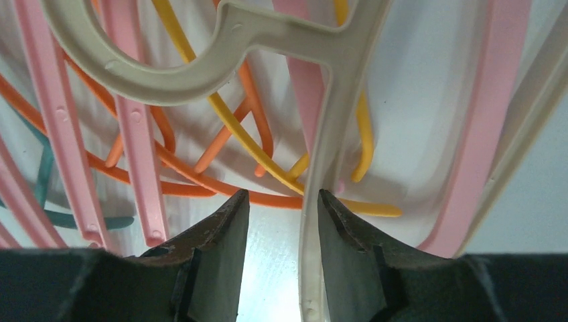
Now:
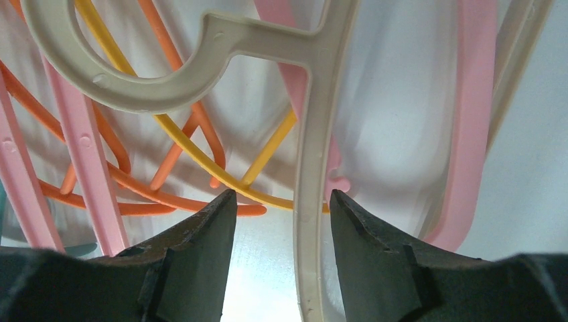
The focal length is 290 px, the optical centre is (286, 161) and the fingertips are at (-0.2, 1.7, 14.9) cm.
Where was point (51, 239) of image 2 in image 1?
[93, 210]
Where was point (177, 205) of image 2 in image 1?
[217, 190]
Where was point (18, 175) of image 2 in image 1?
[68, 144]
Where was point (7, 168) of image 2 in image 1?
[58, 136]
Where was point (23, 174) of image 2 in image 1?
[72, 144]
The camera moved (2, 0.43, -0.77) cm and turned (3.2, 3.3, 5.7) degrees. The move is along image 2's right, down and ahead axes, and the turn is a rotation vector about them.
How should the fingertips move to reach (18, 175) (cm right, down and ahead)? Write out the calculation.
Match in image 1: (68, 144)
Lens distortion: small
Without the rotation = (68, 144) rotated by (-3.2, -3.3, -5.7) degrees = (41, 183)
Shift in x = 41 - 18 = 23 px
Pixels from centre = 41 - 286 = -245 px
Depth = (focal length * move right - pixels from centre * move ahead) / shift = (290 * 2 - (-245) * (-0.77)) / 23 = (580 - 188.65) / 23 = 391.35 / 23 = 17.0 cm
Right of the camera ≈ -15.9 cm
Down from the camera ≈ 0.8 cm
Offset = (right, down, depth) - fingertips = (-15.9, 0.8, 17.0) - (-0.2, 1.7, 14.9) = (-15.7, -0.9, 2.1) cm
If I closed now, would that point be between the fingertips? no
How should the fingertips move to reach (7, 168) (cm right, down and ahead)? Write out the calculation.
Match in image 1: (58, 136)
Lens distortion: small
Without the rotation = (58, 136) rotated by (-3.2, -3.3, -5.7) degrees = (29, 176)
Shift in x = 29 - 7 = 22 px
Pixels from centre = 29 - 286 = -257 px
Depth = (focal length * move right - pixels from centre * move ahead) / shift = (290 * 2 - (-257) * (-0.77)) / 22 = (580 - 197.89) / 22 = 382.11 / 22 = 17.4 cm
Right of the camera ≈ -17.0 cm
Down from the camera ≈ 0.5 cm
Offset = (right, down, depth) - fingertips = (-17.0, 0.5, 17.4) - (-0.2, 1.7, 14.9) = (-16.8, -1.2, 2.5) cm
If I closed now, would that point be between the fingertips? no
